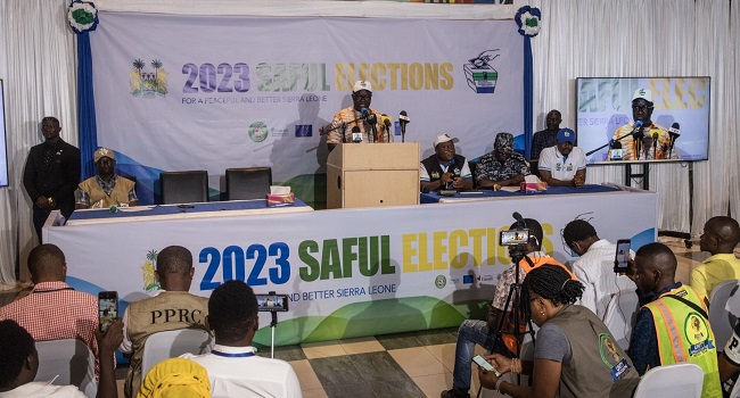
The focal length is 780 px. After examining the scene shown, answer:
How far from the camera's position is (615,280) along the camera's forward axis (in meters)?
4.78

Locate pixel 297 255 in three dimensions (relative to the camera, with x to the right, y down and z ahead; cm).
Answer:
(-54, 42, 588)

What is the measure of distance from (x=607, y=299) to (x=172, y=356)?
267 cm

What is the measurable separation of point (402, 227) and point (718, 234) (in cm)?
238

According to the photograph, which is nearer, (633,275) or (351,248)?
(633,275)

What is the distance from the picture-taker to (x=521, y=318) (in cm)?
425

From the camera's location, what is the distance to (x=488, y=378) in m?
3.38

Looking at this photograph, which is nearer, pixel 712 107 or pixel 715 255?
pixel 715 255

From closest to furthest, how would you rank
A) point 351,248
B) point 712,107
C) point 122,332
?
point 122,332 → point 351,248 → point 712,107

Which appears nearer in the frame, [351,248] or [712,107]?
[351,248]

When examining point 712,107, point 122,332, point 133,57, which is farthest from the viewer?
point 712,107

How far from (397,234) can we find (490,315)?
1732 millimetres

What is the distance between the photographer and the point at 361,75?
8875 millimetres

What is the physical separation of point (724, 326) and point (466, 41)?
565 centimetres

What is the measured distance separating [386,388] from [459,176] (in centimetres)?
302

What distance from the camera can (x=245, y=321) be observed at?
2758 millimetres

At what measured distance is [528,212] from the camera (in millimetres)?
6445

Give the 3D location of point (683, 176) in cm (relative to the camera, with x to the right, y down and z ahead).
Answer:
(419, -30, 1042)

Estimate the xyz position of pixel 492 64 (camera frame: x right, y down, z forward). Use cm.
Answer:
(147, -162, 937)

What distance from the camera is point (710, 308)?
422cm

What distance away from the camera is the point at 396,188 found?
6.46 metres

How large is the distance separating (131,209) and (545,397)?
4.11 meters

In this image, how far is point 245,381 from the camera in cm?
267
